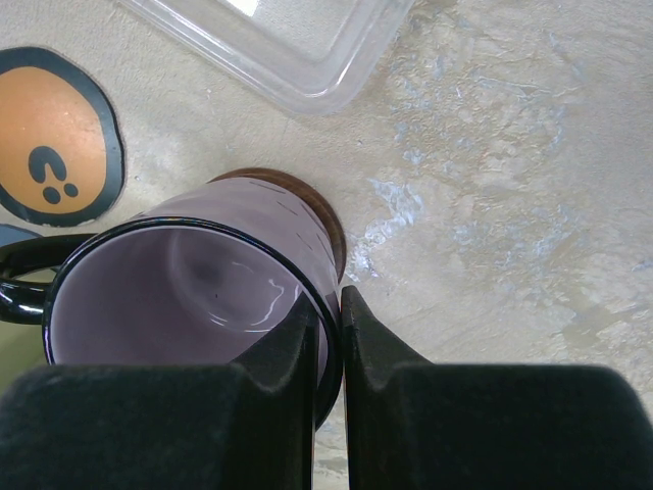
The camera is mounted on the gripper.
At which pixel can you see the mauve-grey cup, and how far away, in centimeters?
[195, 296], 18 centimeters

